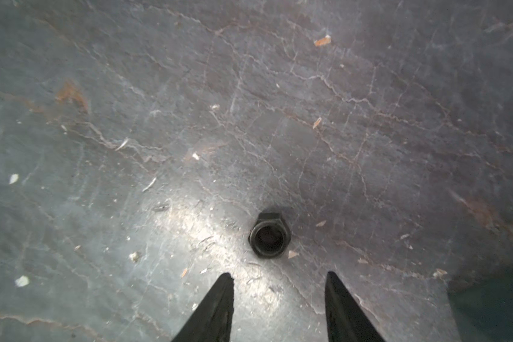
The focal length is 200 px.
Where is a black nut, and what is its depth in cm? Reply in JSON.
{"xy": [269, 239], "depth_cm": 11.2}
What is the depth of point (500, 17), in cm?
10.5
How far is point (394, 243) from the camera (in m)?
0.12
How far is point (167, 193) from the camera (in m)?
0.12
